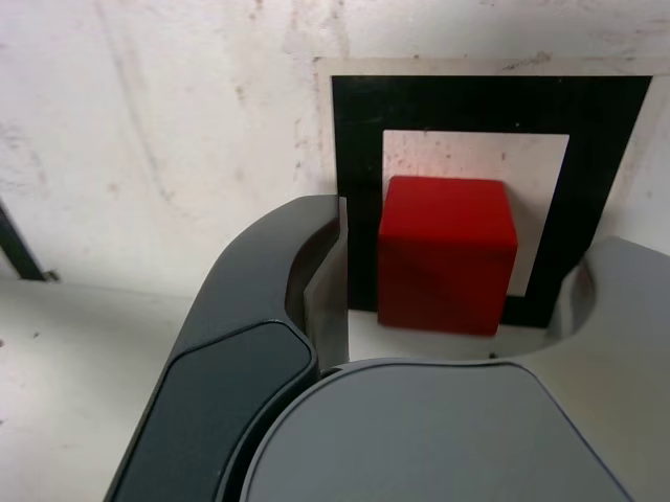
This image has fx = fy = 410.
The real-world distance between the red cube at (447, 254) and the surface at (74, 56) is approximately 0.152 meters.
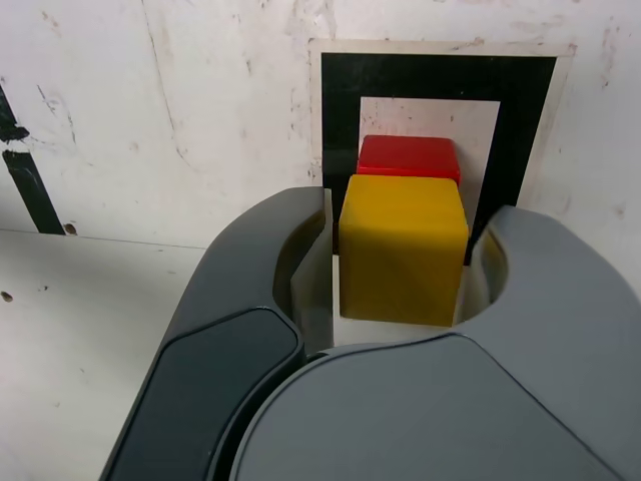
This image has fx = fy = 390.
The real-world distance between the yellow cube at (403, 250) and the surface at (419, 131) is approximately 0.090 meters.
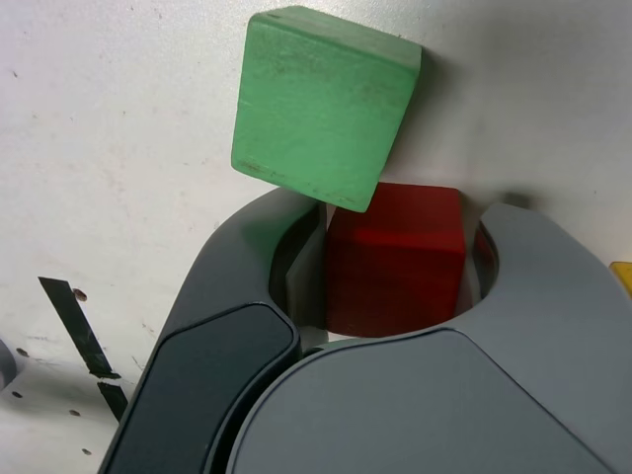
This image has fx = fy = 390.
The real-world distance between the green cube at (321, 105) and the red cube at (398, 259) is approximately 0.047 meters.
